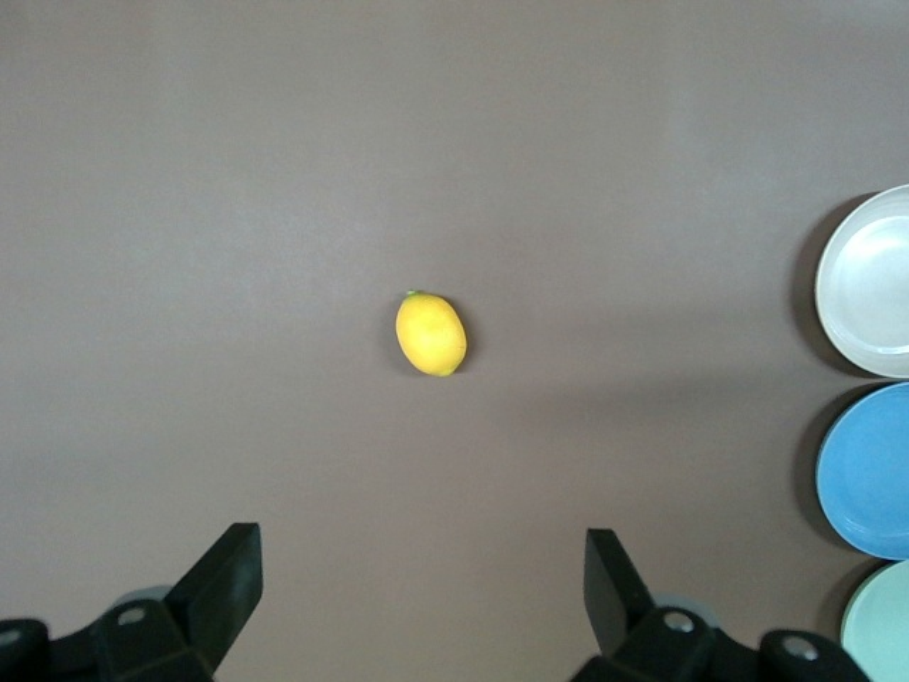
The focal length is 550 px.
To reach the round blue dish at column 862, row 462, the lemon would have to move horizontally in the image, toward the right.
the on-screen vertical direction for getting the lemon to the round blue dish at column 862, row 462 is down
